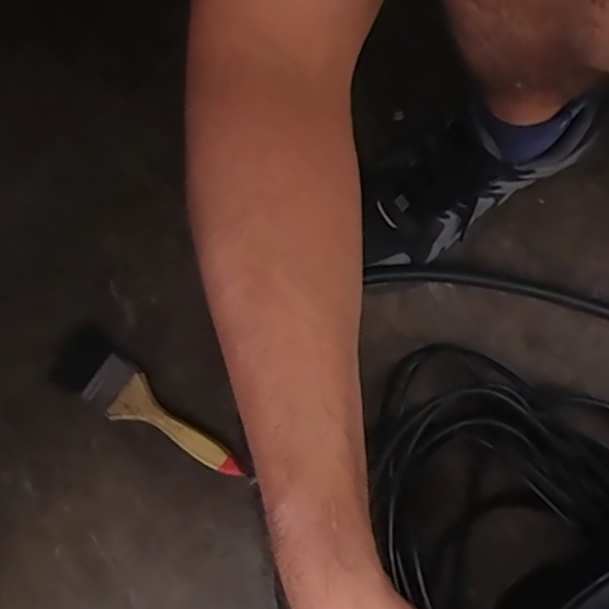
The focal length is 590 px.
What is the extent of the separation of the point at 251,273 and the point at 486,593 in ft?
1.165

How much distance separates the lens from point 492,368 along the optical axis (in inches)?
20.01

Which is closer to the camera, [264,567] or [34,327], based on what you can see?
[264,567]

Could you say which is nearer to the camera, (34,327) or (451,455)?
(451,455)

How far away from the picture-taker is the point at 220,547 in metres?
0.469

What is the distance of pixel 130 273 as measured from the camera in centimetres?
57.2

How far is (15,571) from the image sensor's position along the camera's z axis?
18.94 inches

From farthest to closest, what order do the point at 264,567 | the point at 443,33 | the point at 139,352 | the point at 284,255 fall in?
the point at 443,33 > the point at 139,352 > the point at 264,567 > the point at 284,255

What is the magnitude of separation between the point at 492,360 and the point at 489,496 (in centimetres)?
11.4

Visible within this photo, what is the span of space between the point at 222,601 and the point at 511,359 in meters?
0.312

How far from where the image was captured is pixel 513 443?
0.475m

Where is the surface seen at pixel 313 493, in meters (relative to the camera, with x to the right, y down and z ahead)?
(0.003, 0.073, 0.229)

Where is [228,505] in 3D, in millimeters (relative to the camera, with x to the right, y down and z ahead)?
(-61, 162, 477)

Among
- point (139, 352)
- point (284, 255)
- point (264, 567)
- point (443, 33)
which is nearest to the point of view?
point (284, 255)

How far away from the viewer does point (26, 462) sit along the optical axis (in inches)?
20.17

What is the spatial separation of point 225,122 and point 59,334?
0.379 meters

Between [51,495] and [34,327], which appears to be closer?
[51,495]

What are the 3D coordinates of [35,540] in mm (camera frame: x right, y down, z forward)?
(-222, 194, 487)

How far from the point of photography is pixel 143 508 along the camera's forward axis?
488mm

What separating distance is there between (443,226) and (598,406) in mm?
200

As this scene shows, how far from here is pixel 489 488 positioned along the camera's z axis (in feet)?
1.605

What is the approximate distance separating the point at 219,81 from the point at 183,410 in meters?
0.332

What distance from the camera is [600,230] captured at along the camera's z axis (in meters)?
0.560
